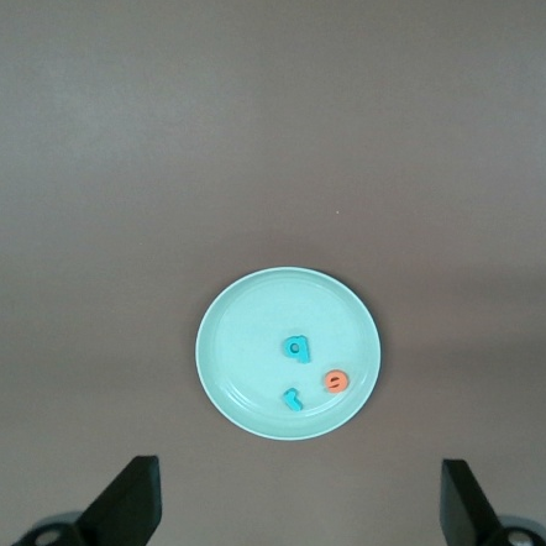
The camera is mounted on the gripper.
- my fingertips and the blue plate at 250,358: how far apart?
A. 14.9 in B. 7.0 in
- A. 14.9 in
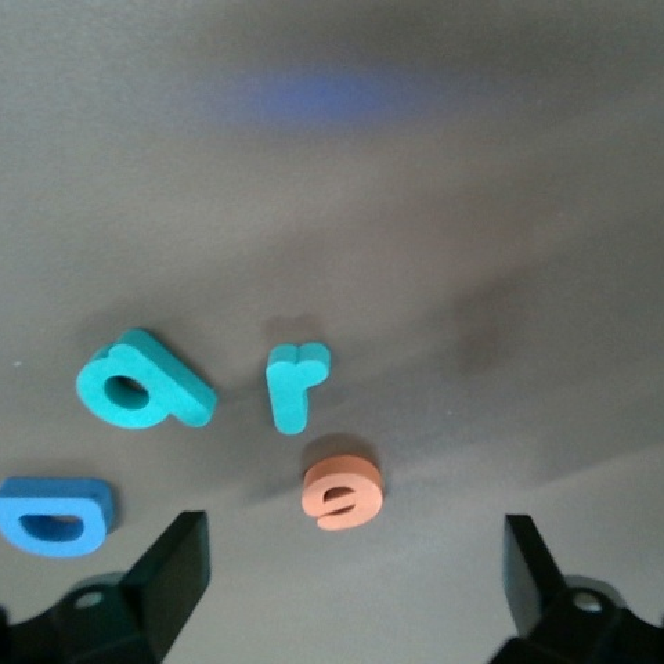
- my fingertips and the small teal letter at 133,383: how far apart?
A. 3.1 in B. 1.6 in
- A. 3.1 in
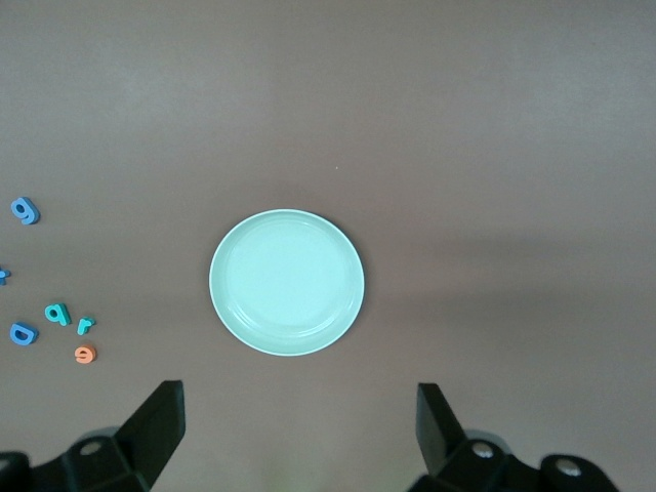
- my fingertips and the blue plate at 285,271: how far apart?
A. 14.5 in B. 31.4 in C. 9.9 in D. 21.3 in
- A. 14.5 in
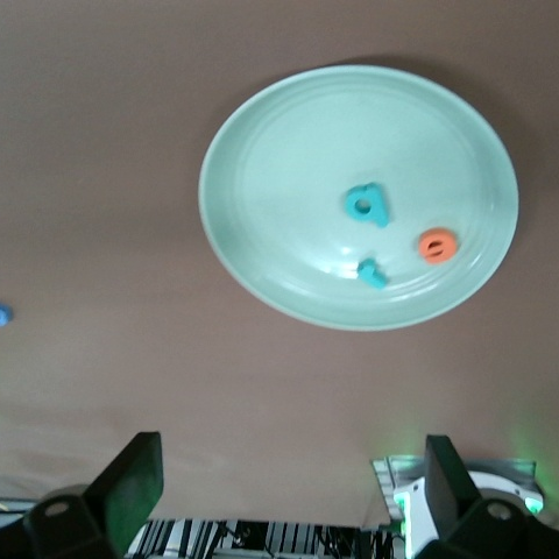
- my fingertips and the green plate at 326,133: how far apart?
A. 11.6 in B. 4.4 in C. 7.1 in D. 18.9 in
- C. 7.1 in
